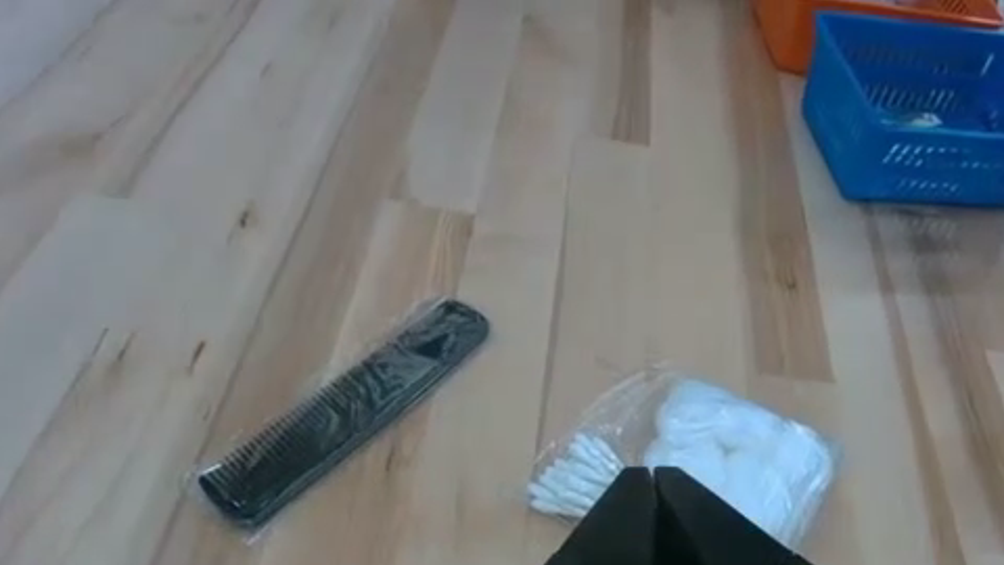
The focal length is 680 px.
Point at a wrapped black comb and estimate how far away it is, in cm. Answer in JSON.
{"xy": [344, 409], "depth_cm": 26.3}
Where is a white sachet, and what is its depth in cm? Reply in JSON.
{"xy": [731, 450], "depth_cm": 25.9}
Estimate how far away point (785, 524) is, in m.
0.249
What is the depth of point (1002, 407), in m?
0.326
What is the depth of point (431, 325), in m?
0.293
